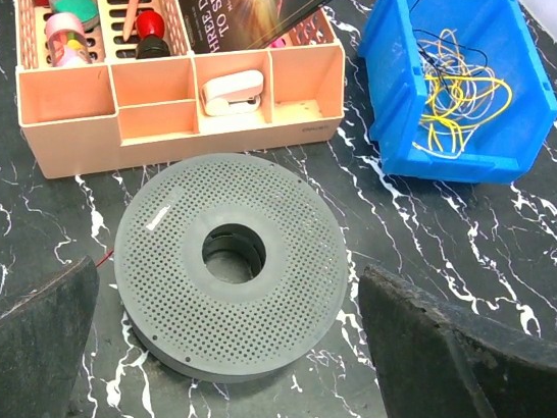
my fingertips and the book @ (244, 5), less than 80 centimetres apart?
Yes.
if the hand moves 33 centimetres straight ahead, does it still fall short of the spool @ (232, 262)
No.
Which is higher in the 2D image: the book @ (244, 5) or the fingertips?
The book @ (244, 5).
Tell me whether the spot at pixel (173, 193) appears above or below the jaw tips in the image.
Above.
